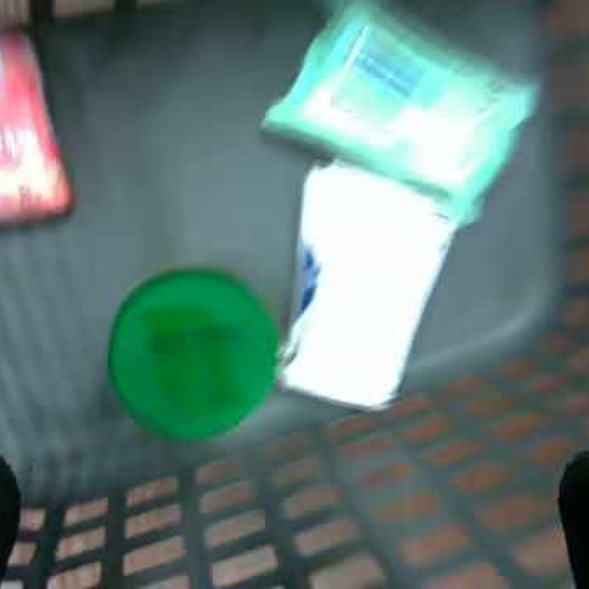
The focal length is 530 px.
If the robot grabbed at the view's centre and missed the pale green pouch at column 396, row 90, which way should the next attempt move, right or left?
right
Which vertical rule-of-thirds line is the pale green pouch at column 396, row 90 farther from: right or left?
left
